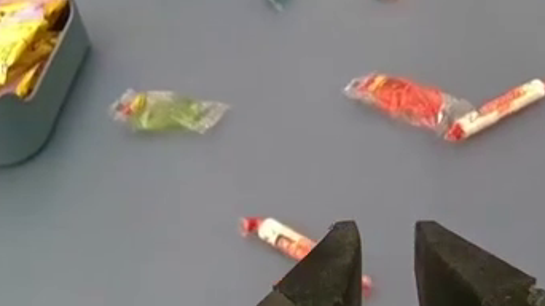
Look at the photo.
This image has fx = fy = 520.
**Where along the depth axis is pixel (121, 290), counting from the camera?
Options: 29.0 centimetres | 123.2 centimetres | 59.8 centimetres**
29.0 centimetres

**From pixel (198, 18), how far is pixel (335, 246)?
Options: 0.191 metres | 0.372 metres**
0.372 metres

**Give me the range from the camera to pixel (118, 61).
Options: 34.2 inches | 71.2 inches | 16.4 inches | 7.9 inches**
16.4 inches

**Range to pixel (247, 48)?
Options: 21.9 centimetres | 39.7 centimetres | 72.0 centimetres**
39.7 centimetres

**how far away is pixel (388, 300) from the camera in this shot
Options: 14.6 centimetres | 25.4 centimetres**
25.4 centimetres

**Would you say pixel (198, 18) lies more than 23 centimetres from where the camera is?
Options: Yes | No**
Yes

